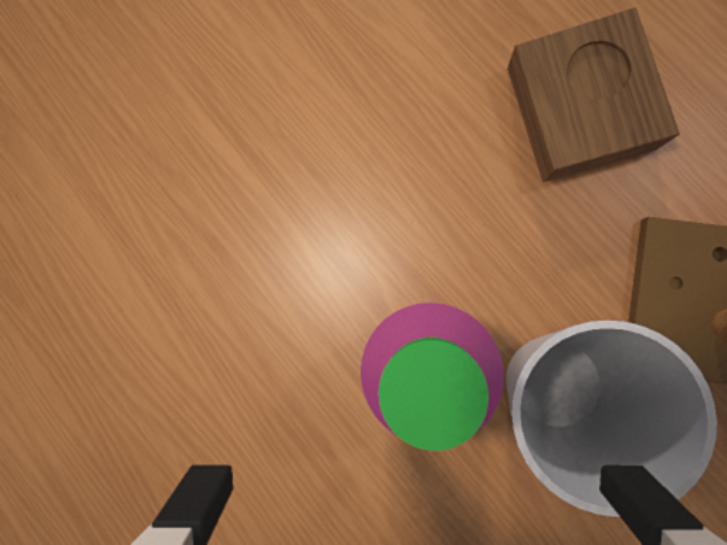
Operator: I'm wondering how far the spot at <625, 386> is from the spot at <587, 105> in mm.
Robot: 140
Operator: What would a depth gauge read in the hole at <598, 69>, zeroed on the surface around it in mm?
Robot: 3
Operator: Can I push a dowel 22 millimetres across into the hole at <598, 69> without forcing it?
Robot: Yes.
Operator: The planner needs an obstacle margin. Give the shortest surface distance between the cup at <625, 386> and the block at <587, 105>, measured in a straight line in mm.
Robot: 81
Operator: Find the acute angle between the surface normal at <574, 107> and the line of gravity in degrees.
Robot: 0
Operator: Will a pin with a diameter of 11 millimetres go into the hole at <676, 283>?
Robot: No.
